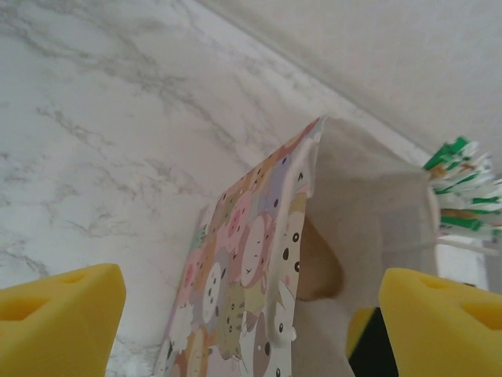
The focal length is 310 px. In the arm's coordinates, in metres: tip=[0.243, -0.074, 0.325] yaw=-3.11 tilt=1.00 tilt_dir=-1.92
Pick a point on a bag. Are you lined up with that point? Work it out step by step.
Bag: pixel (251, 259)
Going straight down, the gripper lands at: (117, 302)
Offset right in the picture ≈ 0.043 m
Offset up in the picture ≈ 0.022 m
Picture right, in the arm's axes = (cos(yaw), sin(yaw)) = (cos(-3.11), sin(-3.11)) = (-1.000, -0.032)
Picture up, in the arm's axes = (-sin(yaw), cos(yaw)) = (0.032, -1.000)
Move = offset right × picture right + offset up × picture up = 0.043 × (-1.000, -0.032) + 0.022 × (0.032, -1.000) = (-0.042, -0.023) m
Target = tip + move = (0.243, -0.074) + (-0.042, -0.023) = (0.201, -0.097) m
Distance to move = √((-0.042)² + (-0.023)²) = 0.048 m
Lined up (within 0.02 m)? 0.048 ≥ 0.02, so no
